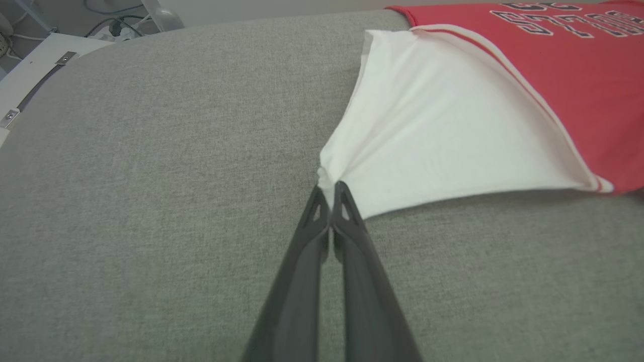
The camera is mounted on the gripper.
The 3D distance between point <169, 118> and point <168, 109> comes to 0.7 centimeters.
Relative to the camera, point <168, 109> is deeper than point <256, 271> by 3.4 centimeters.
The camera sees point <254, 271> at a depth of 10.7 centimeters.
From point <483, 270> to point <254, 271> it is 10.1 centimeters.
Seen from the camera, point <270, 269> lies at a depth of 10.8 centimeters.
